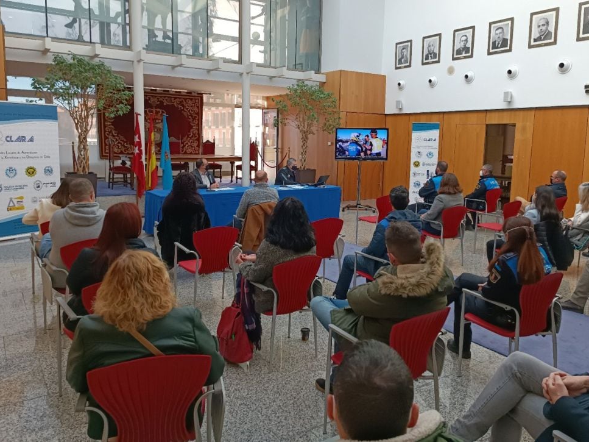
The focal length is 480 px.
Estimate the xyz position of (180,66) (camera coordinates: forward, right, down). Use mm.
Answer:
(10555, -2504, -3394)

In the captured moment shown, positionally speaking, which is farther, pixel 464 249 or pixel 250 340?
pixel 464 249

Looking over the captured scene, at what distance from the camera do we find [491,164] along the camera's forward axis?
37.9ft

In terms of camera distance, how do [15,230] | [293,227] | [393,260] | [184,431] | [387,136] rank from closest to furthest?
[184,431] < [393,260] < [293,227] < [15,230] < [387,136]

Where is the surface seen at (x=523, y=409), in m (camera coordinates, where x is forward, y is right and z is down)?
(2.02, 0.98, 0.81)

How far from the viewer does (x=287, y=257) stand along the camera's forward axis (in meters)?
3.25

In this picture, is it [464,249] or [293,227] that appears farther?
[464,249]

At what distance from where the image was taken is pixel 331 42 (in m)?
12.4

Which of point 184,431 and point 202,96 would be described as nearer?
point 184,431

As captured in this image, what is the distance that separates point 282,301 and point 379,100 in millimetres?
10487

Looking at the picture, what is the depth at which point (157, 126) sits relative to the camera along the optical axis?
1533 centimetres

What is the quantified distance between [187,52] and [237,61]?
46.9 inches

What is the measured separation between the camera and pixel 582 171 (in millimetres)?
8851

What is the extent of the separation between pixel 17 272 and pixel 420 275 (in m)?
4.99

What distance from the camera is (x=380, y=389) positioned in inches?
44.6

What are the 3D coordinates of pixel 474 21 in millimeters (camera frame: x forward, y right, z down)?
(10290, 3937, -4360)

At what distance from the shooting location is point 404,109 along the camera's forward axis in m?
12.3

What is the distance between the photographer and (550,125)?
30.3 feet

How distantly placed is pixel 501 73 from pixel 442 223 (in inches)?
219

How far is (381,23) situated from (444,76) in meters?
2.70

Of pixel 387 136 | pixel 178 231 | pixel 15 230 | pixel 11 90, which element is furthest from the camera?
pixel 11 90

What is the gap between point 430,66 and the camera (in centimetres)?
1135

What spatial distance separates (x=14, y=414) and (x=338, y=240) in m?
2.83
